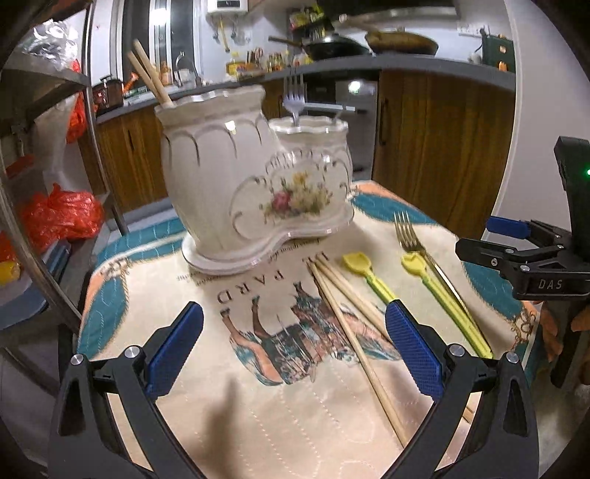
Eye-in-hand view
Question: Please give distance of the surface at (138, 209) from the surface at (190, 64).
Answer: ~52.0 inches

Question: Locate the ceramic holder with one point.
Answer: (258, 192)

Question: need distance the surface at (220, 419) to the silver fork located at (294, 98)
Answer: ~12.0 inches

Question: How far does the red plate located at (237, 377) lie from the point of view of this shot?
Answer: Not in view

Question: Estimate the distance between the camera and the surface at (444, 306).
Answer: ~6.1 inches

